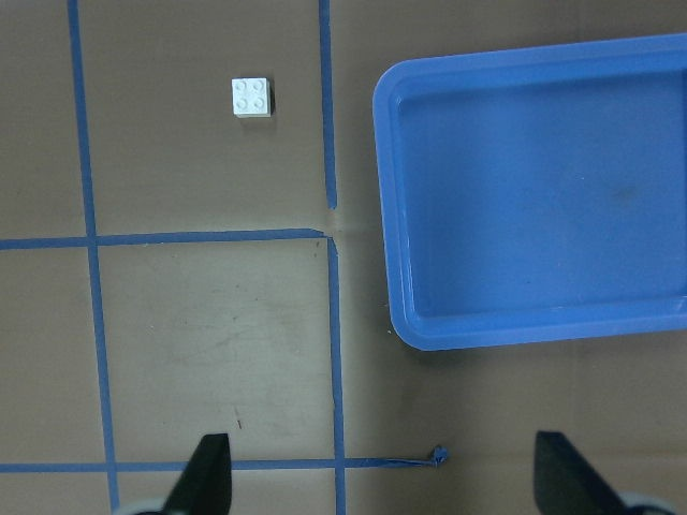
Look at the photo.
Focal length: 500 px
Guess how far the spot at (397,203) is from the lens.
18.2 inches
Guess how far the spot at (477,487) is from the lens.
20.2 inches
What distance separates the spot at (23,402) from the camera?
20.3 inches
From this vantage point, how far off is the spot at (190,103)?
18.9 inches
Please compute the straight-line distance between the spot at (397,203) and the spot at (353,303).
4.3 inches
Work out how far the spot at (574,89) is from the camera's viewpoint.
18.4 inches
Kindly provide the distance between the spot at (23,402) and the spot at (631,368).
24.5 inches
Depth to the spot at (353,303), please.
19.5 inches
